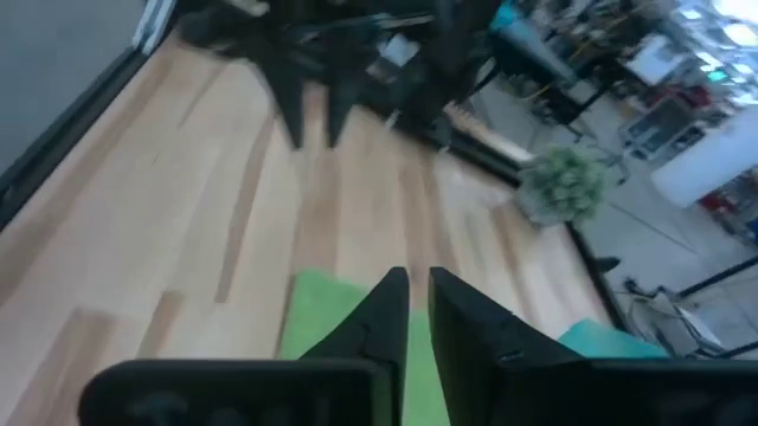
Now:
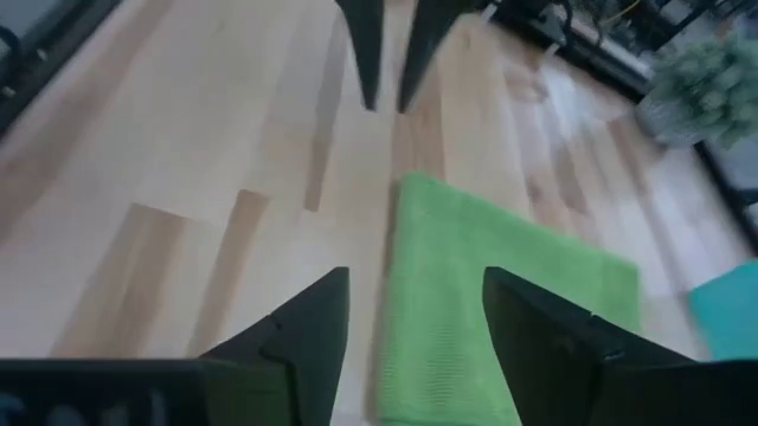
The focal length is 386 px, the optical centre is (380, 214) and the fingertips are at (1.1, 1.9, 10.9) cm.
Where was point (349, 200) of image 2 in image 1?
[253, 292]
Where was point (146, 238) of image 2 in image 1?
[83, 335]
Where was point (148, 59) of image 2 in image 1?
[97, 188]
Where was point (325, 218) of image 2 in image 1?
[231, 308]
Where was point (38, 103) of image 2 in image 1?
[8, 230]
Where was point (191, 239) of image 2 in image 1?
[120, 333]
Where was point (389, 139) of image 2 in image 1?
[291, 239]
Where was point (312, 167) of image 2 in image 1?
[224, 267]
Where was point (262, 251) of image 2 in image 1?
[177, 338]
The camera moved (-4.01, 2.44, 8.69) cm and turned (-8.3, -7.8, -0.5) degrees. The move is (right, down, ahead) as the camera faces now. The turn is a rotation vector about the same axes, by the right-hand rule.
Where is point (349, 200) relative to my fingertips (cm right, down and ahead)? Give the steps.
In image 1: (253, 292)
Lens distortion: small
Without the rotation = (253, 292) rotated by (8.3, 7.8, 0.5) degrees = (310, 233)
Shift in x = 310 − 349 = -39 px
Pixels from centre = 310 − 380 = -70 px
Depth = (focal length × move right − pixels from centre × move ahead) ÷ shift = (386 × (-4.01) − (-70) × 8.69) ÷ (-39) = (-1547.86 − (-608.3)) ÷ (-39) = -939.56 ÷ (-39) = 24.1 cm
Right of the camera = (x − centre x) × depth ÷ focal length = (349 − 380) × 24.1 ÷ 386 = -1.9 cm
Down from the camera = (y − centre y) × depth ÷ focal length = (200 − 214) × 24.1 ÷ 386 = -0.9 cm
Offset = (right, down, depth) − fingertips = (-1.9, -0.9, 24.1) − (1.1, 1.9, 10.9) = (-3.0, -2.8, 13.2) cm
Is that point where the fingertips would close? no
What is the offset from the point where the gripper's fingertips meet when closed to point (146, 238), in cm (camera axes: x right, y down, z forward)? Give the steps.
In image 1: (83, 335)
Lens distortion: small, but the parallax is too slight for a reliable depth
Estimated depth ≈ 16.8 cm
Right of the camera = (x − centre x) × depth ÷ focal length = (146 − 380) × 16.8 ÷ 386 = -10.2 cm
Down from the camera = (y − centre y) × depth ÷ focal length = (238 − 214) × 16.8 ÷ 386 = 1.0 cm
Offset = (right, down, depth) − fingertips = (-10.2, 1.0, 16.8) − (1.1, 1.9, 10.9) = (-11.3, -0.9, 5.9) cm
Is that point where the fingertips would close? no
